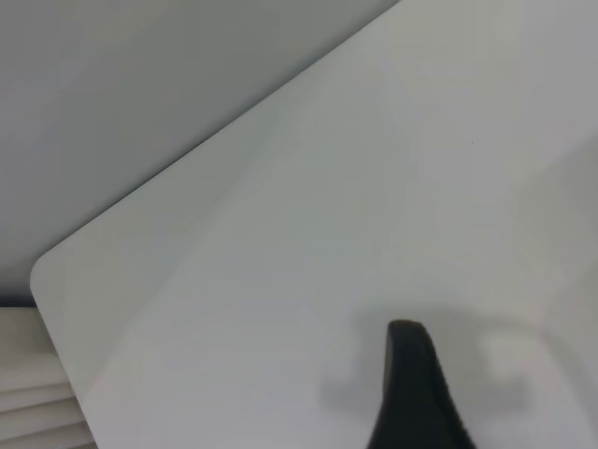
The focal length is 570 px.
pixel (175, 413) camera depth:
55 centimetres.
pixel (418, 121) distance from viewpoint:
53 centimetres.
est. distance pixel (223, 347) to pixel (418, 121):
28 centimetres.
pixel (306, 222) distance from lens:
54 centimetres.
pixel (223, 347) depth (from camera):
55 centimetres.
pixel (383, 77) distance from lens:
55 centimetres.
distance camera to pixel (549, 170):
49 centimetres.
